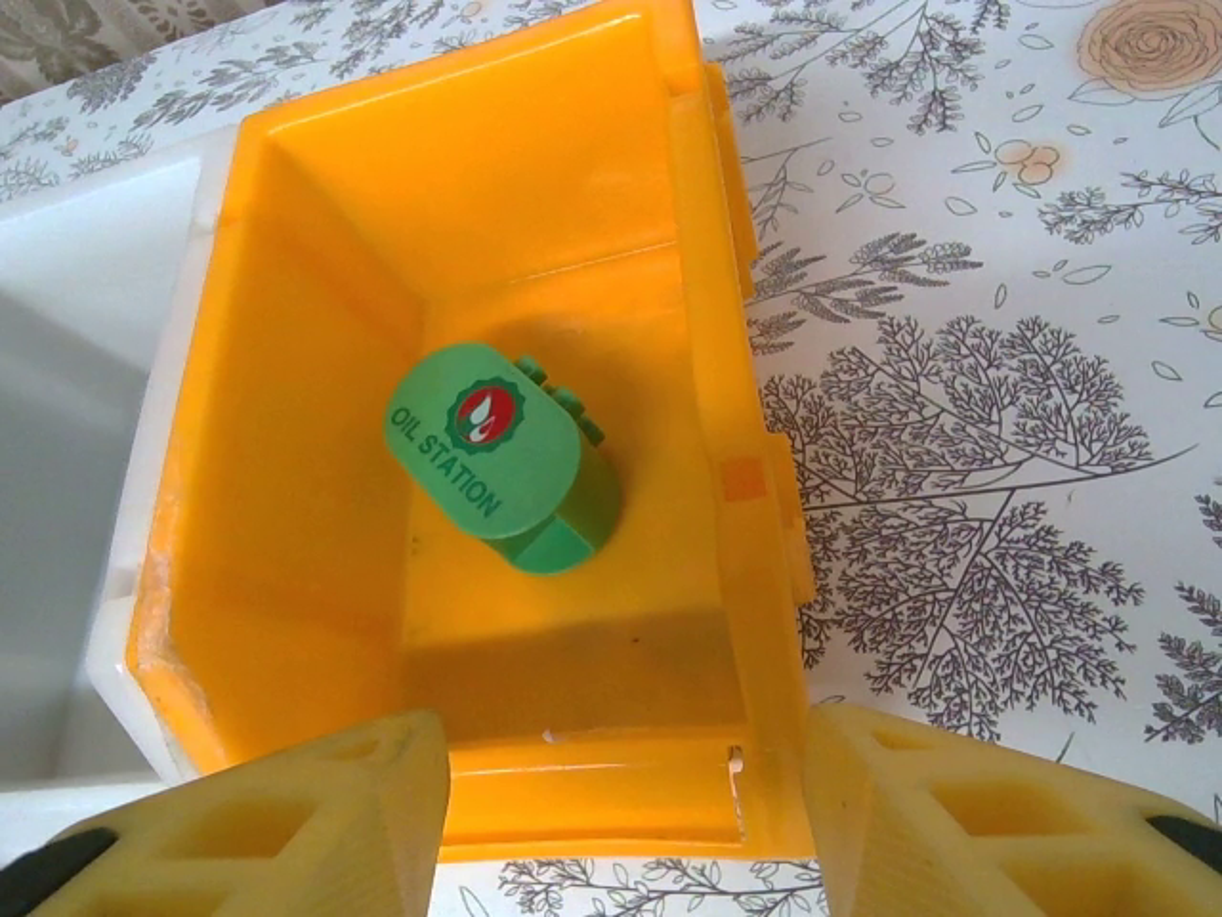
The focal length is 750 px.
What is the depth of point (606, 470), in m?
0.195
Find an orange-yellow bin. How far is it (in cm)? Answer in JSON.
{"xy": [527, 191], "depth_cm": 20.5}
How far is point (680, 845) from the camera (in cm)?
13.9
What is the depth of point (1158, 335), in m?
0.180
